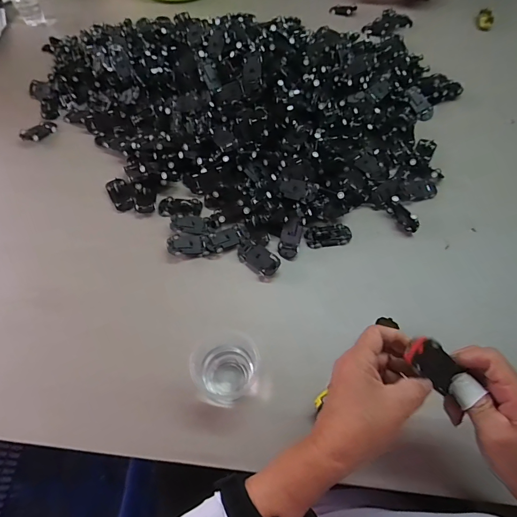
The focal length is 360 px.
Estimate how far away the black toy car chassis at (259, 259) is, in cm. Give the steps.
Edges: (239, 245), (276, 272)
True span ~ 6.4 cm
Apparent span = sqrt((276 - 239)**2 + (272 - 245)**2) = 46 px
Depth = focal length * true span / apparent span = 360 * 6.4 / 46 = 50.1 cm
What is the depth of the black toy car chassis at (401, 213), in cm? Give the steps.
Edges: (389, 198), (417, 229)
True span ~ 6.4 cm
Apparent span = sqrt((417 - 389)**2 + (229 - 198)**2) = 42 px
Depth = focal length * true span / apparent span = 360 * 6.4 / 42 = 54.9 cm
